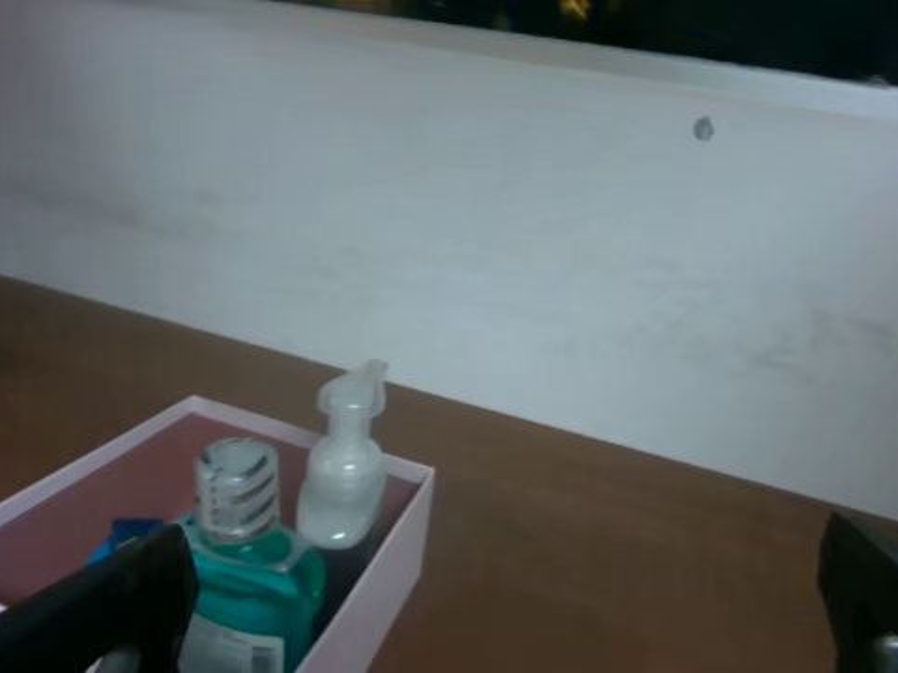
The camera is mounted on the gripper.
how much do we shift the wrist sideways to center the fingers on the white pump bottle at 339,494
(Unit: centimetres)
The lateral move that lines the hand up with the white pump bottle at 339,494 is 8.2cm left.

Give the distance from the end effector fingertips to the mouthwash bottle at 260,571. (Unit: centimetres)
The mouthwash bottle at 260,571 is located 19.1cm from the end effector's fingertips.

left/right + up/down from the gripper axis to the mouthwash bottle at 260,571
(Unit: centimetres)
To center the mouthwash bottle at 260,571 on the tool axis, the gripper moves 9.4cm left and 12.1cm down.

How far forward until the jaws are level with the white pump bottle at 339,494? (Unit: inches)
Measured along the approach axis, the fingertips are short of the white pump bottle at 339,494 by 7.6in.

